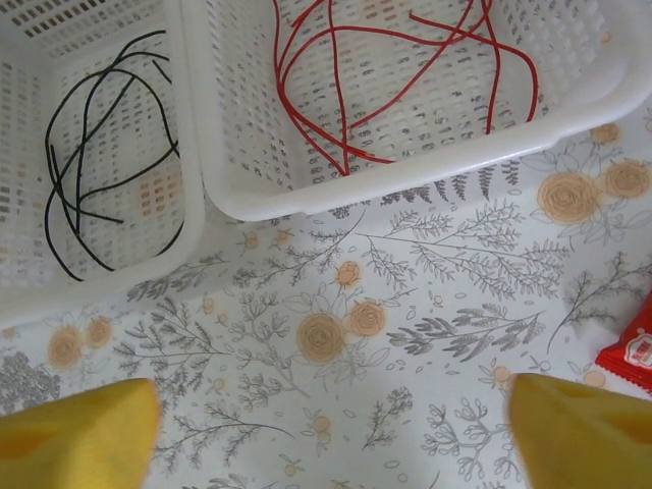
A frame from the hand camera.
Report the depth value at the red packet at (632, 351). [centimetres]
24.6
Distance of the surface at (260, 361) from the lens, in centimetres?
32.9
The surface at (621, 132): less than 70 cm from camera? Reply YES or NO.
YES.
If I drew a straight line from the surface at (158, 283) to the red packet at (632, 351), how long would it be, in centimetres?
37.2
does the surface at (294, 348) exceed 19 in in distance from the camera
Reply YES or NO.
NO.
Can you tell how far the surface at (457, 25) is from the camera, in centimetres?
32.5
